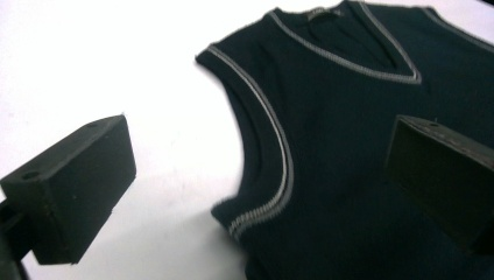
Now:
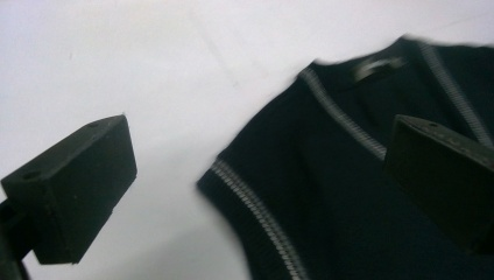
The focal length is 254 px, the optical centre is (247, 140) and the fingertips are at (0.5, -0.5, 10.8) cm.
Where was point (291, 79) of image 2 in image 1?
[260, 16]
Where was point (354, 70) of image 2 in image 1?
[307, 13]
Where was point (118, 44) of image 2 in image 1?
out of view
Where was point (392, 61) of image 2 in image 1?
[334, 10]
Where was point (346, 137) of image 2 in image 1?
[306, 49]
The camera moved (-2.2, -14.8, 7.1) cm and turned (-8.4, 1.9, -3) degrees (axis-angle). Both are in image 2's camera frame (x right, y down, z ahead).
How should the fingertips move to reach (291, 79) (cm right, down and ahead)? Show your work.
Match in image 1: (260, 16)
Lens distortion: small
Corrected for the turn = (260, 16) rotated by (8.4, -1.9, 3) degrees = (260, -33)
Disparity in y = -33 - 79 = -112 px
Pixels from centre = -33 - 140 = -173 px
Depth = (focal length * move down - pixels from centre * move ahead) / disparity = (254 * (-14.8) - (-173) * 7.1) / (-112) = (-3759.2 - (-1228.3)) / (-112) = -2530.9 / (-112) = 22.6 cm
Right of the camera = (x - centre x) * depth / focal length = (291 - 247) * 22.6 / 254 = 3.9 cm
Down from the camera = (y - centre y) * depth / focal length = (79 - 140) * 22.6 / 254 = -5.4 cm
Offset = (right, down, depth) - fingertips = (3.9, -5.4, 22.6) - (0.5, -0.5, 10.8) = (3.4, -4.9, 11.8) cm
Is that point where the fingertips would close? no
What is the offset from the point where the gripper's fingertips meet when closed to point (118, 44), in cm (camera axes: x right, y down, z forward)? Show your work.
Match in image 1: out of view, so can't triangulate
Estimated depth: about 20.4 cm
Right of the camera = (x - centre x) * depth / focal length = (118 - 247) * 20.4 / 254 = -10.4 cm
Down from the camera = (y - centre y) * depth / focal length = (44 - 140) * 20.4 / 254 = -7.7 cm
Offset = (right, down, depth) - fingertips = (-10.4, -7.7, 20.4) - (0.5, -0.5, 10.8) = (-10.9, -7.2, 9.6) cm
Is that point where the fingertips would close? no
